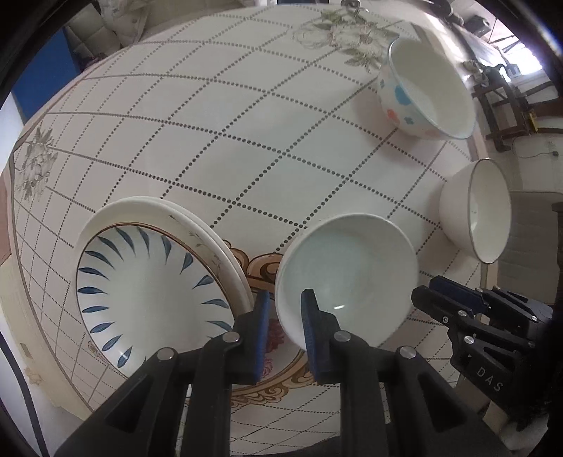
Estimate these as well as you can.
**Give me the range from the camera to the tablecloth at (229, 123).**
17 centimeters, roughly.

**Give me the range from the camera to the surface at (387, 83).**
14 centimeters, roughly.

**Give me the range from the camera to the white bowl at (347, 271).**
17 centimeters, roughly.

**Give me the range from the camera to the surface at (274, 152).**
18 centimeters, roughly.

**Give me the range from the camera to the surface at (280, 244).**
19 centimeters, roughly.

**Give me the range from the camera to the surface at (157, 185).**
17 centimeters, roughly.

